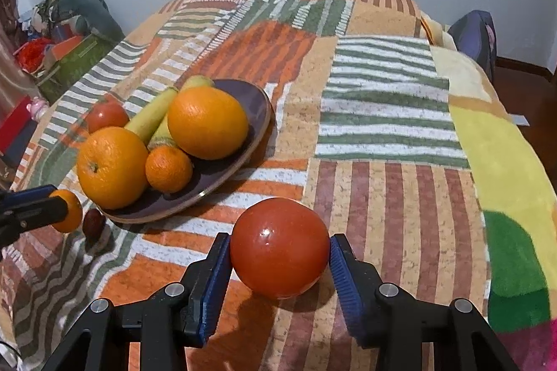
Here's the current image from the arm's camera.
Input: First claim: the red tomato at (279, 252) is nearer the camera than the small dark red fruit at (93, 223). Second claim: the small dark red fruit at (93, 223) is nearer the camera than the red tomato at (279, 252). Which is true, the second claim or the first claim?
a: the first claim
b: the second claim
Output: a
Input: Which edge should a side-to-side scan start from, right or left, if the small dark red fruit at (93, 223) is meant to come ahead of the red tomato at (279, 252)?
a: left
b: right
Output: a
Input: Would cropping away the right half of the photo leave the small dark red fruit at (93, 223) in it?
a: no
b: yes
Output: b
